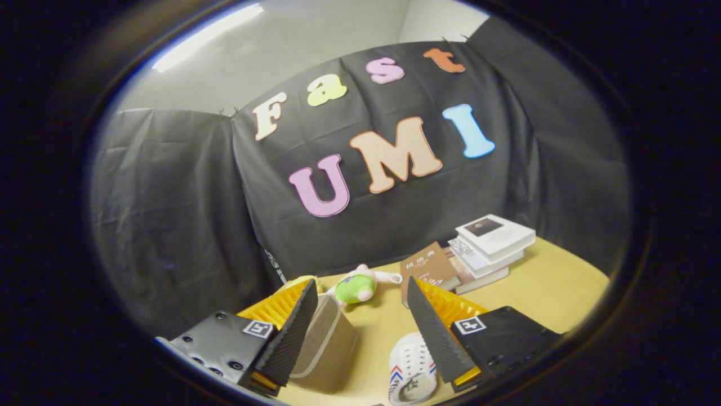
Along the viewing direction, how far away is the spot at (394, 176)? 879 millimeters
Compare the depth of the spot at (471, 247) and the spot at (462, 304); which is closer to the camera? The spot at (462, 304)
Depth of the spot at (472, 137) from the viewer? 740 millimeters
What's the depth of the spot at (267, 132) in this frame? 988 millimeters
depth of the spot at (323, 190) 966 millimeters
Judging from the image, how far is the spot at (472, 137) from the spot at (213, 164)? 1424 millimeters
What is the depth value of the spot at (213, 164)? 780 millimeters
